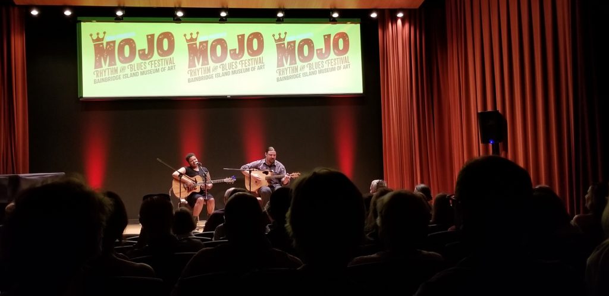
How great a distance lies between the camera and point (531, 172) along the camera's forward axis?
6387 millimetres

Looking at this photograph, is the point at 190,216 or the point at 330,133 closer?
the point at 190,216

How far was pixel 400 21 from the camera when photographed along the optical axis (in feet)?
28.3

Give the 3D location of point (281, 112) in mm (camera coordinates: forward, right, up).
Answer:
(8773, -408, 642)

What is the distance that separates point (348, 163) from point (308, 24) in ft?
8.49

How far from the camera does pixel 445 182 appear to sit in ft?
27.9

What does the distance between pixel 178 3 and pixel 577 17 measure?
5819 mm

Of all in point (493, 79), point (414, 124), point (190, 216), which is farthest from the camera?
point (414, 124)

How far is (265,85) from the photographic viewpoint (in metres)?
8.56

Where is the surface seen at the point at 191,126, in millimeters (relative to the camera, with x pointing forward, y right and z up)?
(8547, -1958, 367)

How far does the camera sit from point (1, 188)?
525 cm

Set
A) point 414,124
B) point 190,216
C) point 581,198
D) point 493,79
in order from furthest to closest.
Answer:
1. point 414,124
2. point 493,79
3. point 581,198
4. point 190,216

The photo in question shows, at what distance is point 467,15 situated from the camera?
7.70m

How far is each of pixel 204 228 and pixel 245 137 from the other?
4.52 m

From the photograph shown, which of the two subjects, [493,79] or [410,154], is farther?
[410,154]

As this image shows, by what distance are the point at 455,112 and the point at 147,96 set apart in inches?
204

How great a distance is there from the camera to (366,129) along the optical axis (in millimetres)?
8977

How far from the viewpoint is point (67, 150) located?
8.29 meters

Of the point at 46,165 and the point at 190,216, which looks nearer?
the point at 190,216

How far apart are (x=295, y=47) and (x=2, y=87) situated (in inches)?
189

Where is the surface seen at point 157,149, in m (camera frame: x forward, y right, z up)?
(8.47, -2.52, -0.03)

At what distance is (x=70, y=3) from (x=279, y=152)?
4.16 metres

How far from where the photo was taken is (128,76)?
8266 millimetres
